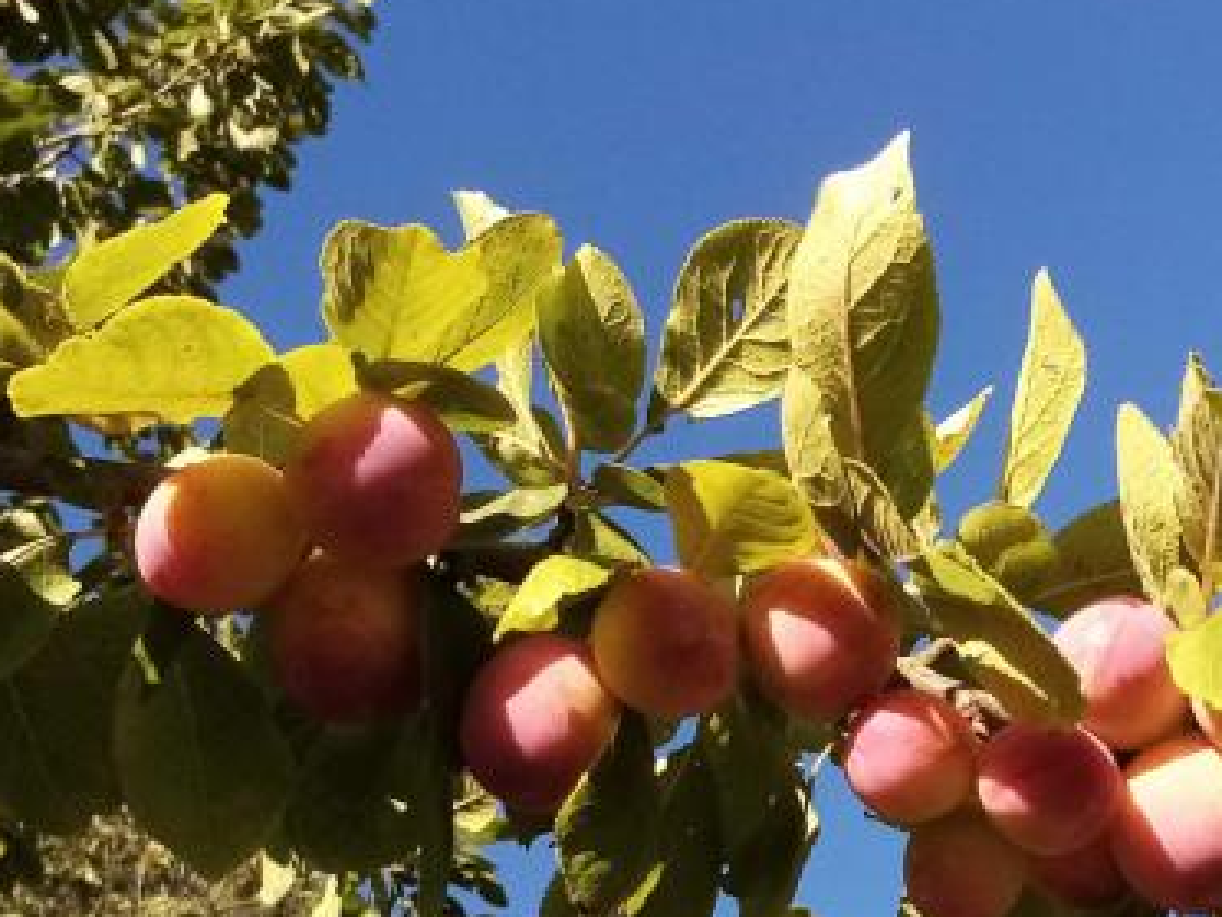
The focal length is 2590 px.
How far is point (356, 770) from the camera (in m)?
0.52
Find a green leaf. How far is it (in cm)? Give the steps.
Position in the image: (862, 346)
Opposite edges: (859, 534), (872, 159)
Span in the image = √((872 − 859)² + (534 − 159)²) = 375 px
Actual span ≈ 6.7 cm
Depth = focal length × actual span / span in the image = 2590 × 6.7 / 375 = 46.3 cm
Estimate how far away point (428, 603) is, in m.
0.49
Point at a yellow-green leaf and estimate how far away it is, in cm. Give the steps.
Position in the image: (149, 366)
Opposite edges: (11, 392), (267, 343)
Span in the image = √((267 − 11)² + (392 − 343)²) = 261 px
Actual span ≈ 4.6 cm
Depth = focal length × actual span / span in the image = 2590 × 4.6 / 261 = 45.6 cm
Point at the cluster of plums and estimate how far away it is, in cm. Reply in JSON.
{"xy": [898, 734], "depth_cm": 46.4}
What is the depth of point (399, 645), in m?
0.49
